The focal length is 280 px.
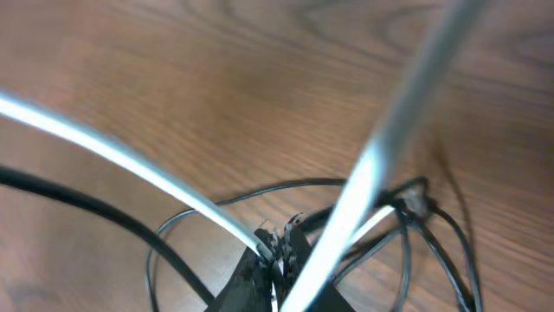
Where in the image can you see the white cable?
(131, 162)

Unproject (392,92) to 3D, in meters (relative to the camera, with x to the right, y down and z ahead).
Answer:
(0.111, -0.059, 0.264)

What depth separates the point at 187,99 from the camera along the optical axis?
1.144 feet

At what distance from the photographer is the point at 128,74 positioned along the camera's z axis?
397 mm

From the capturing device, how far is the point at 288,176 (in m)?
0.280

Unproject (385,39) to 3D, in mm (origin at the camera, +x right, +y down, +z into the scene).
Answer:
(111, -115, 278)

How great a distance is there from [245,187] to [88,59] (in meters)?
0.351

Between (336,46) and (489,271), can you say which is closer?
(489,271)

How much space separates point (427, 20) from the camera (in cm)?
26.8

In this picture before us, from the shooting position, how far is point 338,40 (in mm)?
295

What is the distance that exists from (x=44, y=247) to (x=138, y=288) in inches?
6.84

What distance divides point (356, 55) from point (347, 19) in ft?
0.149

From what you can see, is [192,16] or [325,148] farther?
[192,16]

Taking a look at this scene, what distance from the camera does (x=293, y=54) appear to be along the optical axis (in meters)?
0.311

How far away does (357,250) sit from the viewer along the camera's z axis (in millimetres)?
243

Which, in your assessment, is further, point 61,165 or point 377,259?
point 61,165

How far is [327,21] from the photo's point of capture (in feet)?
1.002

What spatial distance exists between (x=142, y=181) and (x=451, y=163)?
33.0cm
